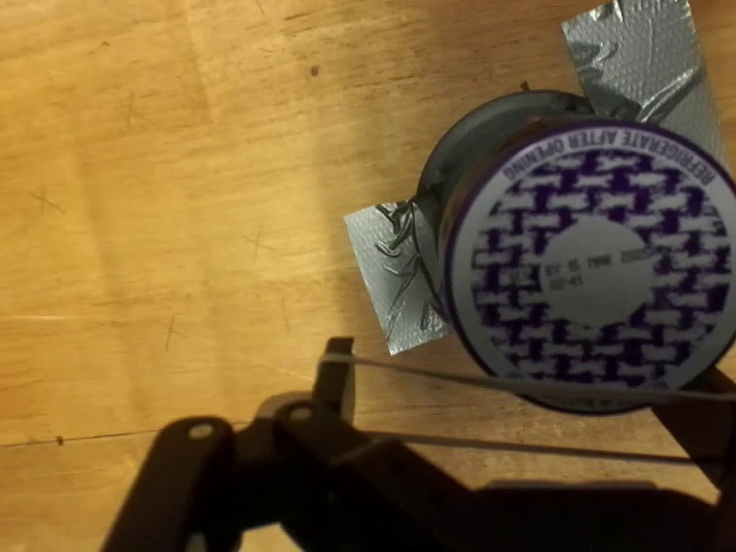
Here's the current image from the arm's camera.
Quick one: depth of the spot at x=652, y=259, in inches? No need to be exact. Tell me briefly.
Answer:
The range from the camera to the spot at x=652, y=259 is 5 inches.
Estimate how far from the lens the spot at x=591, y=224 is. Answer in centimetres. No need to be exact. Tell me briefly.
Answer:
Measured from the camera, the spot at x=591, y=224 is 13 centimetres away.
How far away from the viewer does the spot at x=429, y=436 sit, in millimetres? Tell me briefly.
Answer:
The spot at x=429, y=436 has a depth from the camera of 279 millimetres.
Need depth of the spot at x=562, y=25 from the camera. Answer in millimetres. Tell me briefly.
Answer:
The distance from the camera to the spot at x=562, y=25 is 228 millimetres.
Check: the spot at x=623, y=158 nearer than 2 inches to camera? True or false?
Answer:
false
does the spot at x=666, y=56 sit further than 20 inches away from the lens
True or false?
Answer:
false
